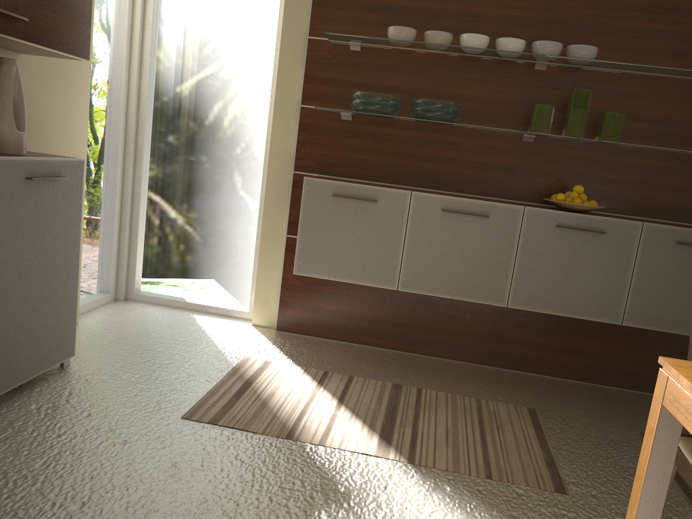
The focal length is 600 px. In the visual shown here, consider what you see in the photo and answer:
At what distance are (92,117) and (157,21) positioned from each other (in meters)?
0.81

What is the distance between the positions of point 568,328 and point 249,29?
273 centimetres

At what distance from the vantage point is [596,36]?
338 centimetres

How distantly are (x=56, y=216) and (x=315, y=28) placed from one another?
1.88 meters

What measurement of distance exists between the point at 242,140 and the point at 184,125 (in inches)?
16.0

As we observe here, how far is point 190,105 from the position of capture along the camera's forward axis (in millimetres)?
3947

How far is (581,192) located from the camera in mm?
3312

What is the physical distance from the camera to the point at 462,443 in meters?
2.65

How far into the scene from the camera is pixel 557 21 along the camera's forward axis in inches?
134

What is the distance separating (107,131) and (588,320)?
320 centimetres

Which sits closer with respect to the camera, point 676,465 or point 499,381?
point 676,465

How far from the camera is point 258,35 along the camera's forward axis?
3810mm

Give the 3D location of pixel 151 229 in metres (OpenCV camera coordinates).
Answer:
(-1.34, -0.21, 4.12)

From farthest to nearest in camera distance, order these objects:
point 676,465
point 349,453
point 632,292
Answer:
1. point 632,292
2. point 349,453
3. point 676,465

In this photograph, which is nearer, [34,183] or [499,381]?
[34,183]

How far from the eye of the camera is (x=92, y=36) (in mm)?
3281

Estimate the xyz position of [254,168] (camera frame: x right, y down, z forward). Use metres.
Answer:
(-0.60, -0.60, 3.95)

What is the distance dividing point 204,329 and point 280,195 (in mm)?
975

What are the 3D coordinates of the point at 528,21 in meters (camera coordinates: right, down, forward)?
(1.04, -1.36, 3.42)

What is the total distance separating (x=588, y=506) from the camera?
227cm

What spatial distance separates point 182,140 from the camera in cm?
399

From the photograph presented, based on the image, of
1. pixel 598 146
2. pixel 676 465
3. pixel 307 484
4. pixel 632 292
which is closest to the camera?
pixel 676 465

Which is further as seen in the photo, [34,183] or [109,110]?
[109,110]
